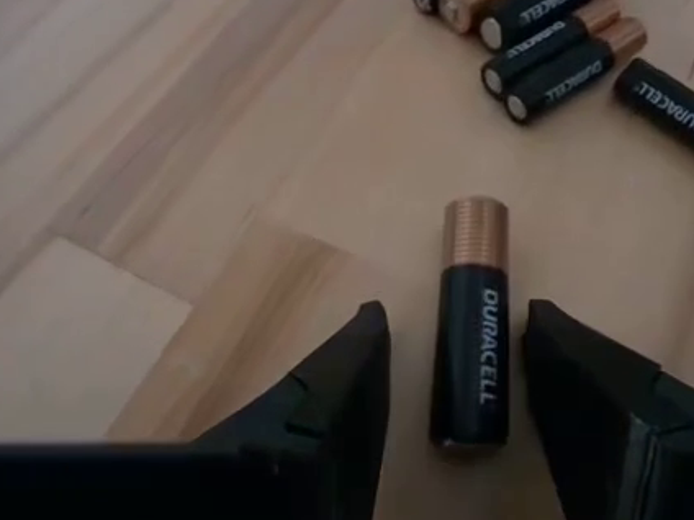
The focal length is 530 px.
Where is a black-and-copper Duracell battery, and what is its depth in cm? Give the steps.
Pixel: (470, 365)
Edge pixels: (469, 198), (469, 453)
Apparent span = 453 − 198 = 255 px
Real span ≈ 5.1 cm
Distance = focal length × real span / apparent span = 530 × 5.1 / 255 = 10.6 cm
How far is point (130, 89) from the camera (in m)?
0.146
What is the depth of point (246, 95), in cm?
14.4
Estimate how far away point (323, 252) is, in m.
0.121
